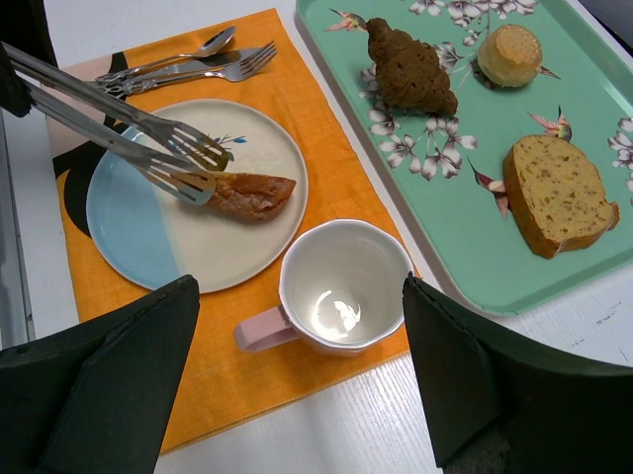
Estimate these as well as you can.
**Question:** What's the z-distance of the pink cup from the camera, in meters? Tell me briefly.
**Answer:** The pink cup sits about 0.327 meters away.

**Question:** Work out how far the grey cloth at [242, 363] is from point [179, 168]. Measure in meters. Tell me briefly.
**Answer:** I don't see the grey cloth anywhere in the frame.

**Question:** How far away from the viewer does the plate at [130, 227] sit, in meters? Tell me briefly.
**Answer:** Approximately 0.360 meters.

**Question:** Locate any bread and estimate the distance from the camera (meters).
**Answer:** [252, 194], 0.342 meters

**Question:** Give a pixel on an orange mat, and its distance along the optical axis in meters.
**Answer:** [248, 366], 0.318 meters

